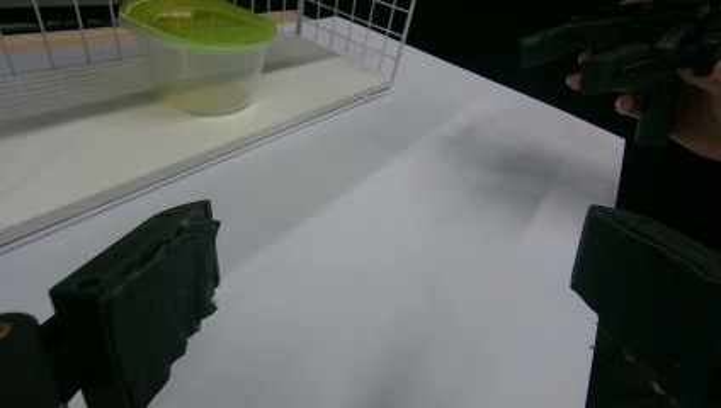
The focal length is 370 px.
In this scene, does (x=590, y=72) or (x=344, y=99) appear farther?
(x=344, y=99)

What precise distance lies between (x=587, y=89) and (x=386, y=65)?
1.024 ft

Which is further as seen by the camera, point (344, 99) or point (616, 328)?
point (344, 99)

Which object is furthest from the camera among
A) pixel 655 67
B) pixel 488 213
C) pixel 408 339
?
pixel 488 213

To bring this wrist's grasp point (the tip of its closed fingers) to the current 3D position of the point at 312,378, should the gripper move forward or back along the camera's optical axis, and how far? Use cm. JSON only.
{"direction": "forward", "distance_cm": 5.5}

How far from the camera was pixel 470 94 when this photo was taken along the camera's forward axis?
1.651ft

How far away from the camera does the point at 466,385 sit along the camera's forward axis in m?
0.183

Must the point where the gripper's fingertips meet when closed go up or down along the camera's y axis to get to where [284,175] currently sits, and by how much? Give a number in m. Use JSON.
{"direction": "up", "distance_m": 0.029}

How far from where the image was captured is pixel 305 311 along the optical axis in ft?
0.636

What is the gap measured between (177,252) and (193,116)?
0.249 metres

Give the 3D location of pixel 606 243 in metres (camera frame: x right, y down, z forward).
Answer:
(0.053, 0.008, 0.079)

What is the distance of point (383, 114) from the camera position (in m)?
0.395

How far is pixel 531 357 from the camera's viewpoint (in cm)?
20.3

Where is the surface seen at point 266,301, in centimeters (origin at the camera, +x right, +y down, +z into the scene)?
(-5.0, 5.1, 19.3)

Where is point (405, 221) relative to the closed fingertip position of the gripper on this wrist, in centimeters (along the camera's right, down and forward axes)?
(2.3, 0.5, 15.5)

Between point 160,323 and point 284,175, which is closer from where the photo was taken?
point 160,323

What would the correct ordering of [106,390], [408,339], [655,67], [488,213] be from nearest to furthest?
[106,390]
[408,339]
[655,67]
[488,213]

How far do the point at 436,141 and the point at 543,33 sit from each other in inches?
5.11

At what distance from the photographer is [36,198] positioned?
194 millimetres

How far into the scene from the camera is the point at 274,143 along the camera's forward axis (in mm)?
307

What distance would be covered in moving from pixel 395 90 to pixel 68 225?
356mm

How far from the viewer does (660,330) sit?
0.066 m

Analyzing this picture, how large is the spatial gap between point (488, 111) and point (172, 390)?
1.464 ft

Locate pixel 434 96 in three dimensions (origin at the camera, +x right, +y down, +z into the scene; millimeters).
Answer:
(94, -137, 468)

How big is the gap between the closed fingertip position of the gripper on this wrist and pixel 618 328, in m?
0.061

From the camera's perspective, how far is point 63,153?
0.733 feet

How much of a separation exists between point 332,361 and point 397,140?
233mm
